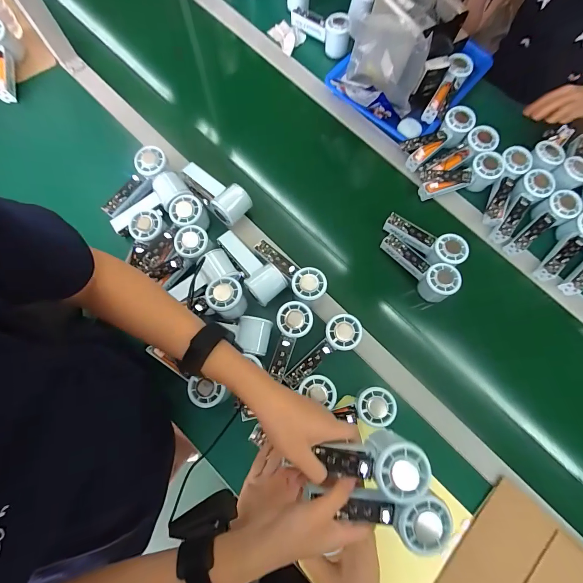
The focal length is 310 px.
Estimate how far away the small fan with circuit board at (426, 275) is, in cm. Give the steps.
Edge pixels: (380, 247), (460, 287)
Actual span ≈ 16.7 cm
Span in pixels = √((460 - 380)² + (287 - 247)²) = 89 px
Distance from the camera = focal length × actual span / span in pixels = 310 × 16.7 / 89 = 58.2 cm
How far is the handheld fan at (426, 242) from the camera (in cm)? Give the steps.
Edge pixels: (383, 226), (468, 257)
Actual span ≈ 16.9 cm
Span in pixels = √((468 - 383)² + (257 - 226)²) = 90 px
Distance from the camera = focal length × actual span / span in pixels = 310 × 16.9 / 90 = 58.2 cm
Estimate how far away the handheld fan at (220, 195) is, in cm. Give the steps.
Edge pixels: (190, 162), (243, 216)
Actual span ≈ 14.2 cm
Span in pixels = √((243 - 190)² + (216 - 162)²) = 76 px
Distance from the camera = focal length × actual span / span in pixels = 310 × 14.2 / 76 = 57.9 cm
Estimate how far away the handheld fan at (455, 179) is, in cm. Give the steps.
Edge pixels: (419, 198), (504, 161)
Actual span ≈ 18.5 cm
Span in pixels = √((504 - 419)² + (198 - 161)²) = 93 px
Distance from the camera = focal length × actual span / span in pixels = 310 × 18.5 / 93 = 61.7 cm
